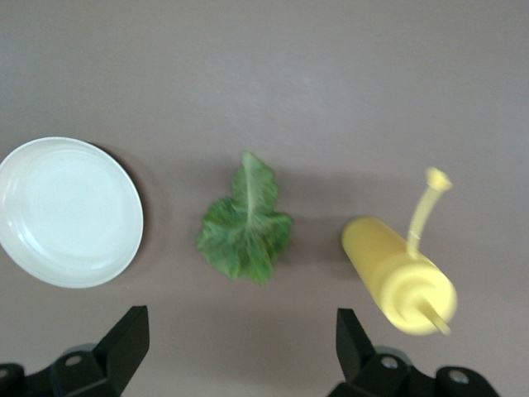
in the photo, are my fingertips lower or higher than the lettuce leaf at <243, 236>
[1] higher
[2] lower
[2]
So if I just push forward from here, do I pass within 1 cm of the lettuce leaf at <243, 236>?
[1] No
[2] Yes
[1]
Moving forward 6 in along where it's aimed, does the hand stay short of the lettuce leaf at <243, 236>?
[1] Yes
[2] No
[1]
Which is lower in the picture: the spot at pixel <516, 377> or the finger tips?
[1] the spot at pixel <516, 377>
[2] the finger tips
[1]
